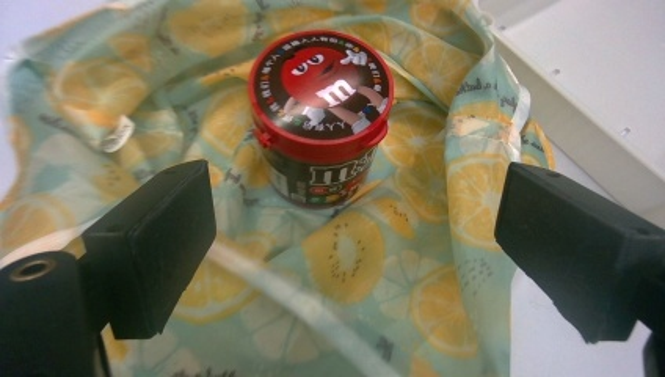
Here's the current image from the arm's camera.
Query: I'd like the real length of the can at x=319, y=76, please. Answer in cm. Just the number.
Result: 8.5
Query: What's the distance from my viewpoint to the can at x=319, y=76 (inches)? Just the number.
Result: 5.8
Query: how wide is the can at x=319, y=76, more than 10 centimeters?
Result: Nope
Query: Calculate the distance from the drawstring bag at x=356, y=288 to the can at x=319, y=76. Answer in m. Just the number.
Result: 0.099
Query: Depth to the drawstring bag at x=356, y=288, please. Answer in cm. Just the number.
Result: 16.4
